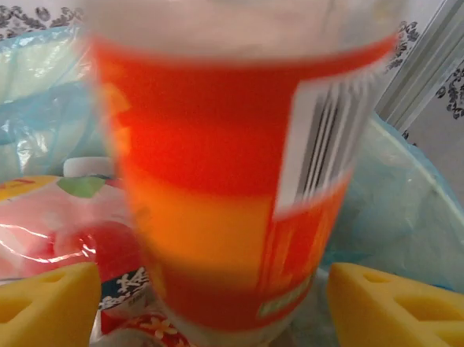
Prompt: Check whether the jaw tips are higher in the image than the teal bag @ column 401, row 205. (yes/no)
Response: no

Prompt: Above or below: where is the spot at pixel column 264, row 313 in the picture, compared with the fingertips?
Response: below

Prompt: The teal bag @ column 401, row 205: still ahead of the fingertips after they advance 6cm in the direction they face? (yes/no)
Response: no

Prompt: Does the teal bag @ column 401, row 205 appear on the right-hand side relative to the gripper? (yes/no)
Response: yes

